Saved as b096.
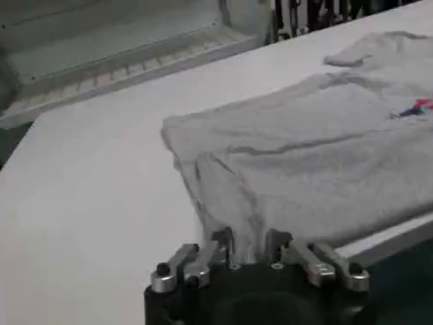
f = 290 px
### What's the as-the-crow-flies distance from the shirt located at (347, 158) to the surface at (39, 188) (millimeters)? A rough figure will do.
394 millimetres

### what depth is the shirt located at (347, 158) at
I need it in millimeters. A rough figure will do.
284 millimetres

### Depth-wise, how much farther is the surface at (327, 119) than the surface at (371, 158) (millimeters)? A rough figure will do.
101 millimetres

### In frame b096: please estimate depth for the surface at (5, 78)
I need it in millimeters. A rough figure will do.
1172 millimetres

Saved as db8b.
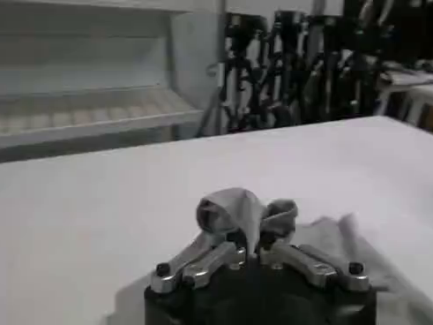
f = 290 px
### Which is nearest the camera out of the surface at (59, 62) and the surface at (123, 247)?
The surface at (123, 247)

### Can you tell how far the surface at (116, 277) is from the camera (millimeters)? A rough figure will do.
344 millimetres

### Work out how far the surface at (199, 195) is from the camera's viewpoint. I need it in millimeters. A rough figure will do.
498 millimetres

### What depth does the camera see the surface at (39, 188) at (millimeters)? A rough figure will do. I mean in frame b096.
408 millimetres

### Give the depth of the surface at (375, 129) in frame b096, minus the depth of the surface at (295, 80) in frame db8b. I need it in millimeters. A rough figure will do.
-1170 millimetres

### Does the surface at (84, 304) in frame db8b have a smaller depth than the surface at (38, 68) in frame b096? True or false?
True

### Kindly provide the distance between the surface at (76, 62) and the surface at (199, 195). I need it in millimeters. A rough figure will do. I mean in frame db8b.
952 millimetres

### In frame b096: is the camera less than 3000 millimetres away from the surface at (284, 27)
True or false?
True

